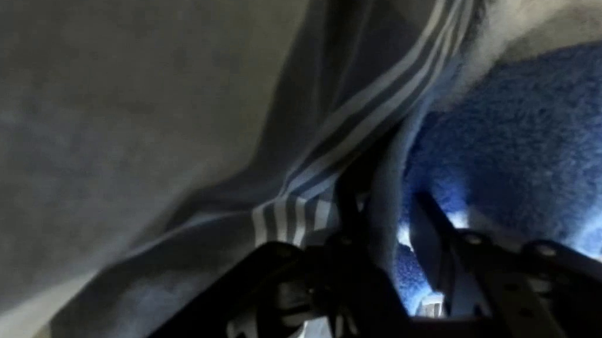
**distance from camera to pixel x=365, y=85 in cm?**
12.5

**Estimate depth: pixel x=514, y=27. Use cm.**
14.8

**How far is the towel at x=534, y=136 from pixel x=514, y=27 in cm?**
3.9

